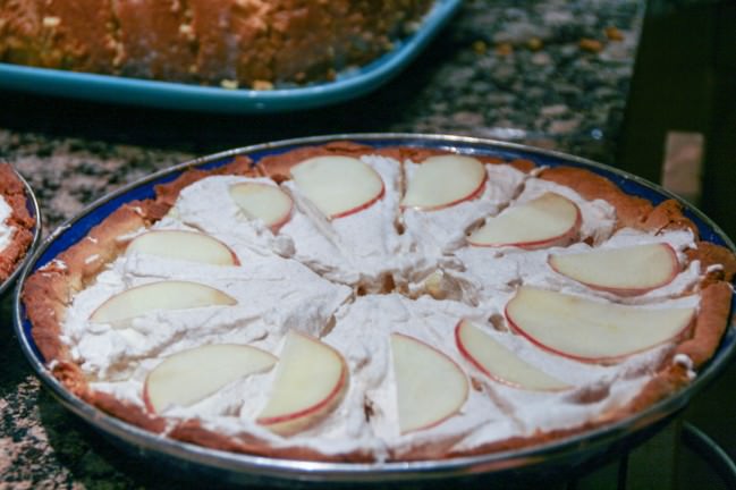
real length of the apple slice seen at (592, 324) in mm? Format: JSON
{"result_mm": 64}

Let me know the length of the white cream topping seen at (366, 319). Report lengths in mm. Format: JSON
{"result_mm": 231}

